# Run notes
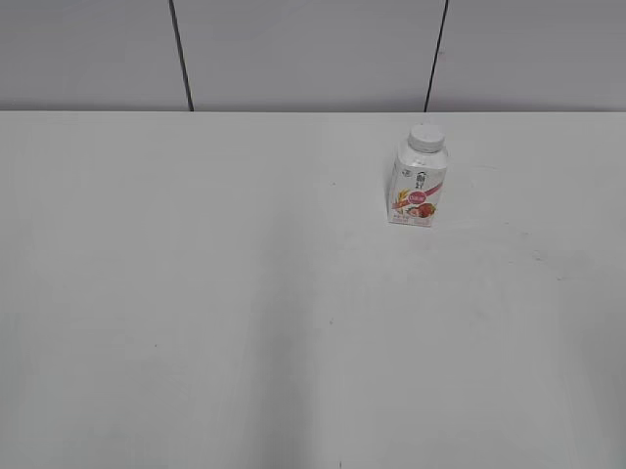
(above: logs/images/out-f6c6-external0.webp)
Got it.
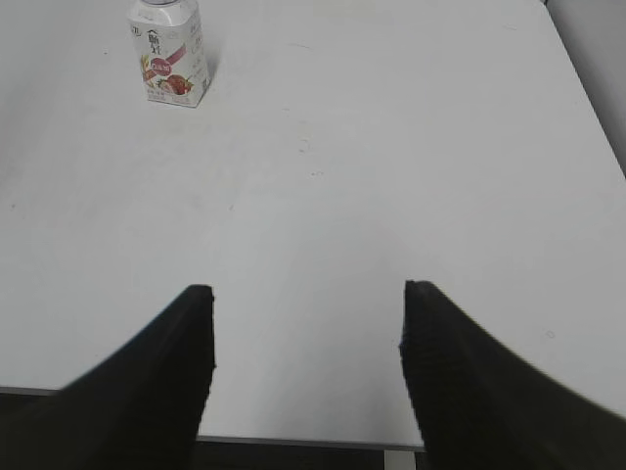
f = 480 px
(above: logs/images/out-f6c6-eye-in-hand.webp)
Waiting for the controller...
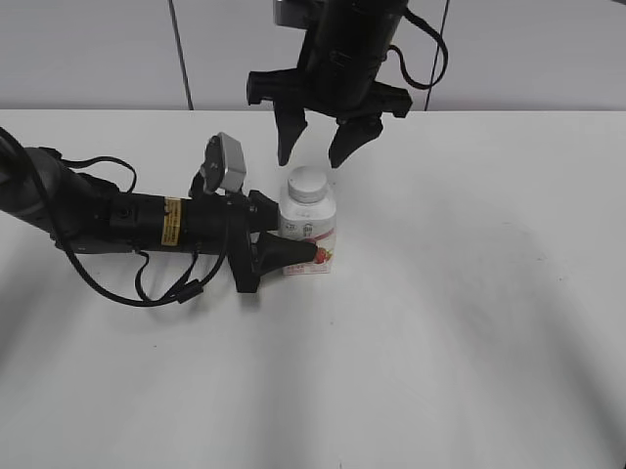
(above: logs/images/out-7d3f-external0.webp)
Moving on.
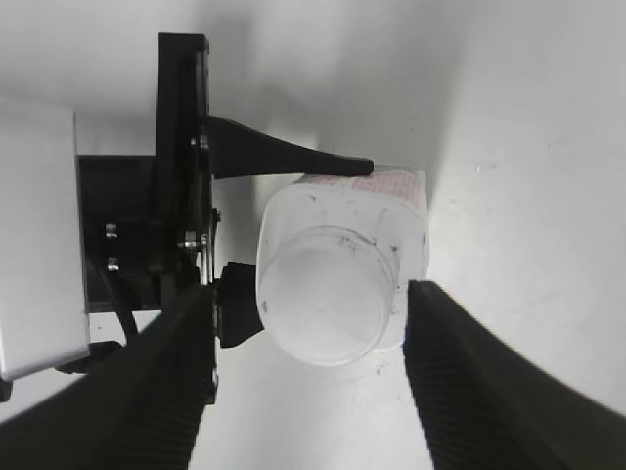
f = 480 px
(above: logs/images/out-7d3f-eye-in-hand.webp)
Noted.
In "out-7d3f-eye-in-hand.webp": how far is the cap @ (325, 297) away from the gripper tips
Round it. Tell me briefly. 2 cm.
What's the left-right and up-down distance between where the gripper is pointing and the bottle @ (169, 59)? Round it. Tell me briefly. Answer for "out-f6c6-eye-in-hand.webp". The offset is 13 cm left and 2 cm up.
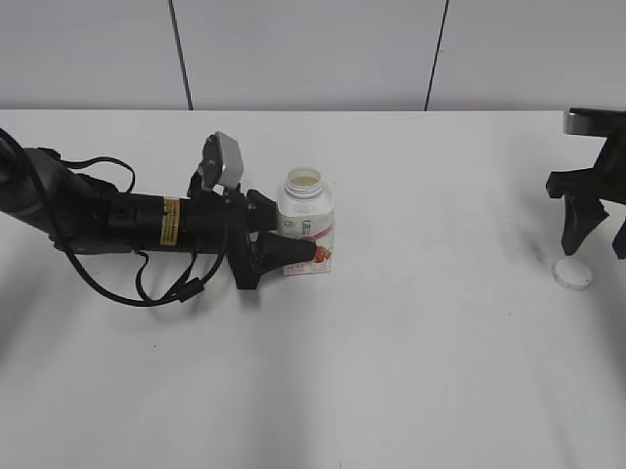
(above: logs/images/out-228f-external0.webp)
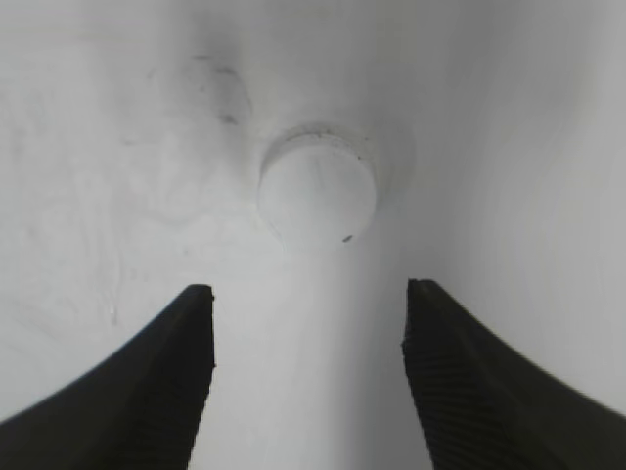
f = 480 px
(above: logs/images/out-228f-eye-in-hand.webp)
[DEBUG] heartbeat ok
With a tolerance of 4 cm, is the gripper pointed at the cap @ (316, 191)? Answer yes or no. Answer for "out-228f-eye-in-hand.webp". yes
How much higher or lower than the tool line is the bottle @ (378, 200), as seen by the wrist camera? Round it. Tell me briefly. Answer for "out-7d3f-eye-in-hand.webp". 1 cm up.
